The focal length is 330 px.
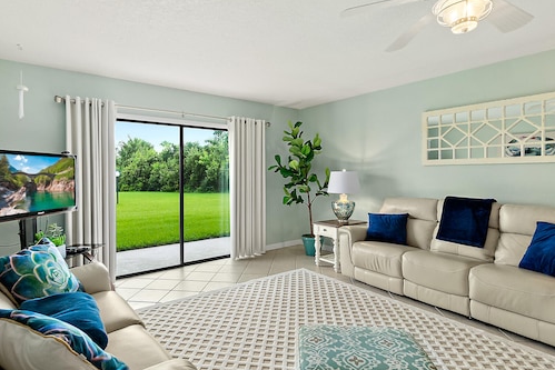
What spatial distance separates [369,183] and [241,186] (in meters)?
1.93

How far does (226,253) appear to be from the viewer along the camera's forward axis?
17.1 ft

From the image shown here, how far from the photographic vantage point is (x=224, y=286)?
3.81 m

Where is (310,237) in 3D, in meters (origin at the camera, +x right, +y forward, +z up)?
(0.52, 5.23, -0.82)

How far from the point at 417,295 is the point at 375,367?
6.80ft

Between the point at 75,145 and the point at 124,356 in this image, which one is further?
the point at 75,145

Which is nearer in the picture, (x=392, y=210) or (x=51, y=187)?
(x=51, y=187)

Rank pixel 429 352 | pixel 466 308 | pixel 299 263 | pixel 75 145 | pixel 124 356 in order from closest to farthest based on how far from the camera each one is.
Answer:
pixel 124 356 → pixel 429 352 → pixel 466 308 → pixel 75 145 → pixel 299 263

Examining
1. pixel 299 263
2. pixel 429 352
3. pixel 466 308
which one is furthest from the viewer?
pixel 299 263

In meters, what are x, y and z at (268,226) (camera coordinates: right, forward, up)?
(-0.16, 5.74, -0.71)

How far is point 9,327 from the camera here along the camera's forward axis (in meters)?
0.97

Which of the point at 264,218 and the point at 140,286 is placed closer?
the point at 140,286

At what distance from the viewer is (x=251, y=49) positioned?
124 inches

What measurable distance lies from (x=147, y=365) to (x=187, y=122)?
12.3 feet

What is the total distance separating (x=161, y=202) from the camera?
4.57 m

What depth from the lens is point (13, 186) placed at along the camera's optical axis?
2.75m

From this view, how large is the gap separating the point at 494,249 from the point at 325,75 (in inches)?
102

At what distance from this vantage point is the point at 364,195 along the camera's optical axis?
199 inches

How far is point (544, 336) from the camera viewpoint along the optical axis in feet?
8.21

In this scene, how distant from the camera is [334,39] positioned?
9.71 ft

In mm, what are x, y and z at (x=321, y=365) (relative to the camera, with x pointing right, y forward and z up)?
(196, 1495, -804)

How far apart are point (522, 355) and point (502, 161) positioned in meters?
2.00

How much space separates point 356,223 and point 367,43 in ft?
7.86
